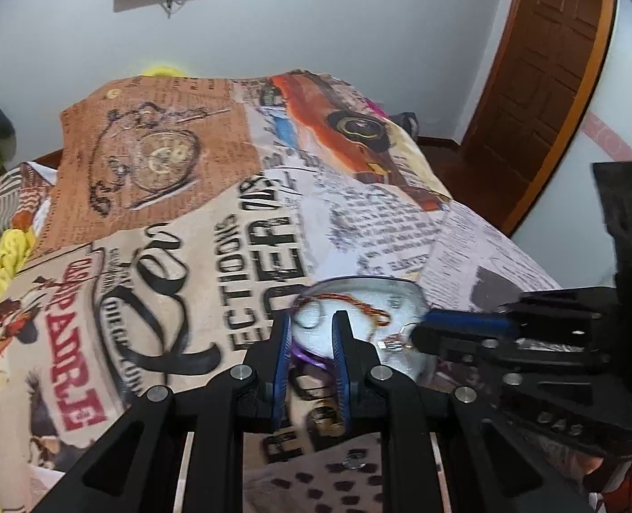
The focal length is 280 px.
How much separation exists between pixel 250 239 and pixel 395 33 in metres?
1.595

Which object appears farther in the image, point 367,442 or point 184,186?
point 184,186

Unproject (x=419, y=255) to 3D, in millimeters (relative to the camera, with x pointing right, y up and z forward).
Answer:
(100, 1, 255)

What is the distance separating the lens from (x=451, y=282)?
236mm

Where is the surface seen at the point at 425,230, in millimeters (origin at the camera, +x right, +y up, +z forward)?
(118, 28, 280)

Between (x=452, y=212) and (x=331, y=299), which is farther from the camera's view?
(x=452, y=212)

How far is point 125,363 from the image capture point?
0.513 ft

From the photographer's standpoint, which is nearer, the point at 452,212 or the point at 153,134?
the point at 452,212

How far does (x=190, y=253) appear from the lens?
237 millimetres

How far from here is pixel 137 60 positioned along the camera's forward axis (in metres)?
0.793

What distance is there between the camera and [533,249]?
973mm

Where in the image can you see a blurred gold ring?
(329, 417)

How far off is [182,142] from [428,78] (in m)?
1.702

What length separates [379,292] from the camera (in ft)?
0.625

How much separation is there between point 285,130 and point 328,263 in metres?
0.369

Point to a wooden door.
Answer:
(541,74)

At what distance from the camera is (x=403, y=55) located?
49.05 inches

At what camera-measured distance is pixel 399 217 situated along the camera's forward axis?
0.929 ft

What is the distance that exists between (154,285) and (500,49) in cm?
226.2
